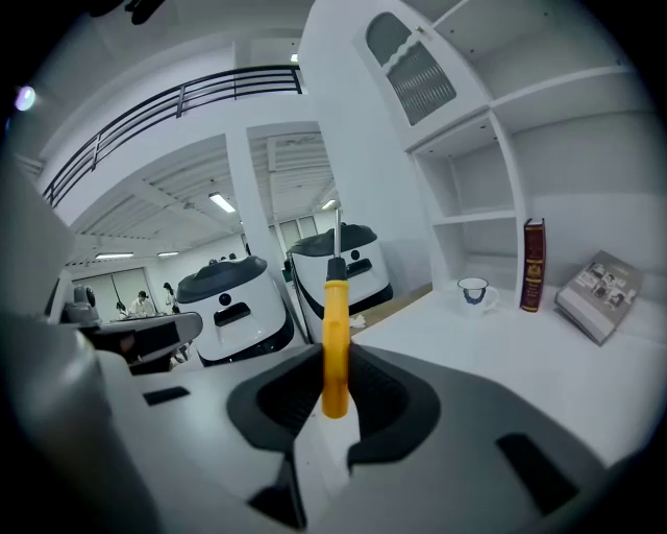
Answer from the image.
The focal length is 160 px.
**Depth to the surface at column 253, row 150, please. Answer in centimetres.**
approximately 189.1 centimetres

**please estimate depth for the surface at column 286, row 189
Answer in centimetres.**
approximately 345.3 centimetres

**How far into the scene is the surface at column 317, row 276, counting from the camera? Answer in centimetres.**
approximately 81.2 centimetres

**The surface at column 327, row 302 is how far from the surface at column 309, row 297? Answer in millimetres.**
approximately 815 millimetres

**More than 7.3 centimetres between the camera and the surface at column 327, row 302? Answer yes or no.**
yes

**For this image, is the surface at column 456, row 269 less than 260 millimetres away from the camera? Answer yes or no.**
no

